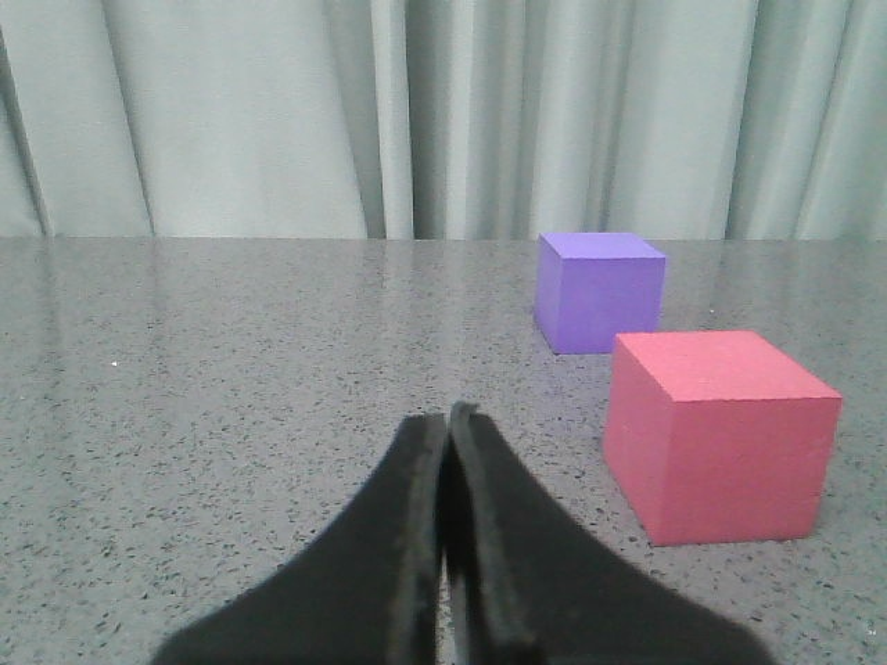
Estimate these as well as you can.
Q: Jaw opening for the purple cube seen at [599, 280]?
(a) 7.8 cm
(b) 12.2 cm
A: a
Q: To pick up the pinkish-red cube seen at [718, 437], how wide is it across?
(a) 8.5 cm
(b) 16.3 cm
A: a
